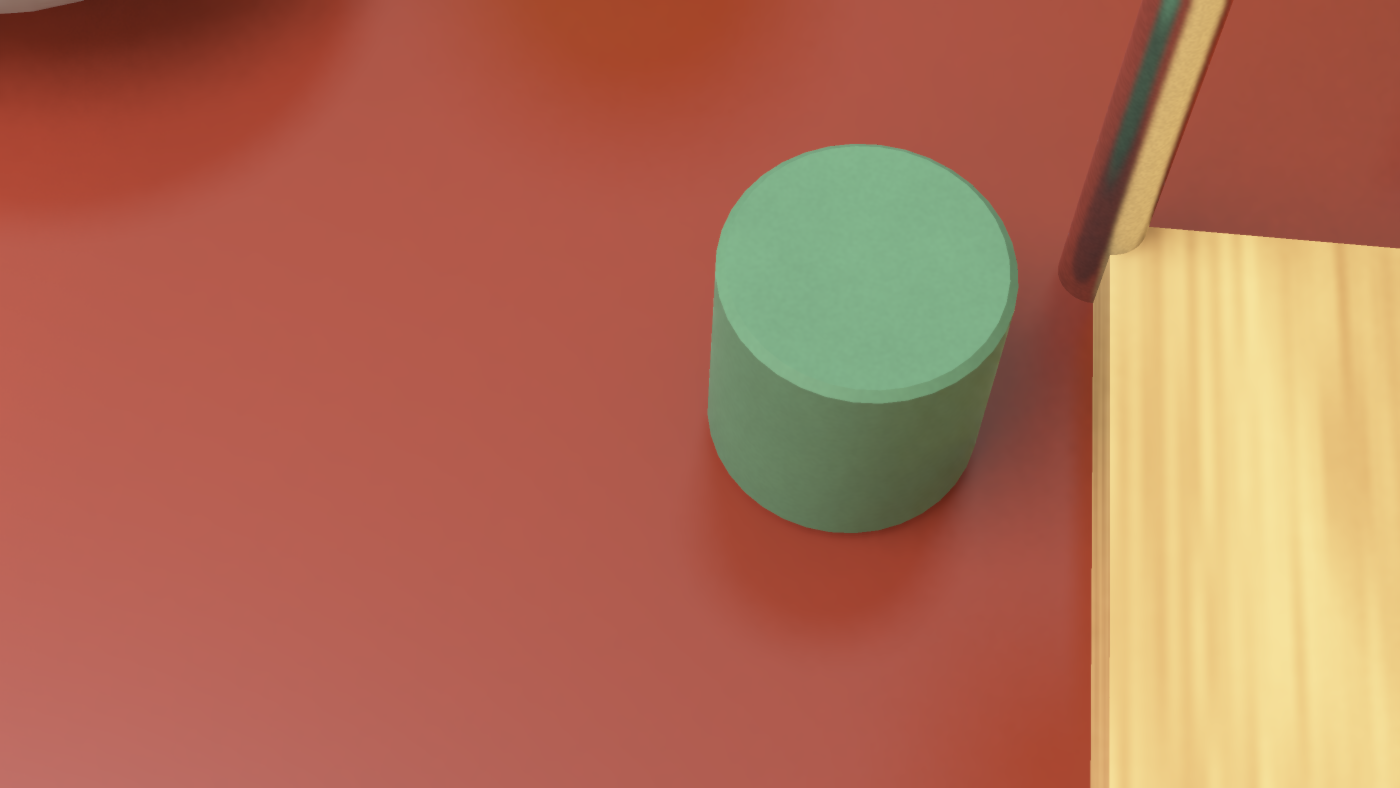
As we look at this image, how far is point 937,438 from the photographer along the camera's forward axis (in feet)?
0.944

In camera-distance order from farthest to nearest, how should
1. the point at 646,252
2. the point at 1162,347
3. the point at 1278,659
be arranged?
1. the point at 646,252
2. the point at 1162,347
3. the point at 1278,659

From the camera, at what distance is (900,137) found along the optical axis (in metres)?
0.340

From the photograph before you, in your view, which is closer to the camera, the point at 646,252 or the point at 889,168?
the point at 889,168

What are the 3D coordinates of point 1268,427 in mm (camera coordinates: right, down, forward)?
(77, 5, 303)

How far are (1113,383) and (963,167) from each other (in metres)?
0.049

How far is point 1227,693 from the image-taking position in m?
0.284

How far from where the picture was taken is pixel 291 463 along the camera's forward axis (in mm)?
312

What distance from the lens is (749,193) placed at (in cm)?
28.6

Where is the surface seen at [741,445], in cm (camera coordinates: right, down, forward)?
(0.6, 0.7, 30.0)

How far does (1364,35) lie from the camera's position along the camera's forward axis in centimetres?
35.1

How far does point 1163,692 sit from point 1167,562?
18 mm

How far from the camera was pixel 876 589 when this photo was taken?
30.5 centimetres

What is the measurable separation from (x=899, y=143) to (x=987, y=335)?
0.070m

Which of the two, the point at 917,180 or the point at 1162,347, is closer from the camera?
the point at 917,180

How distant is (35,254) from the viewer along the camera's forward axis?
32.7cm

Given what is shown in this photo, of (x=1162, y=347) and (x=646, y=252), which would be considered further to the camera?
(x=646, y=252)

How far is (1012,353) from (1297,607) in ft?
0.187

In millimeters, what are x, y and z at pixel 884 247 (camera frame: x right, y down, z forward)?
(23, -19, 283)

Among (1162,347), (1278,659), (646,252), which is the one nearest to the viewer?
(1278,659)

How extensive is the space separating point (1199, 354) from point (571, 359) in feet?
0.290

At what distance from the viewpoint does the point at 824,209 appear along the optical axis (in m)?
0.285

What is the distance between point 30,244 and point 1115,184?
15.7 cm
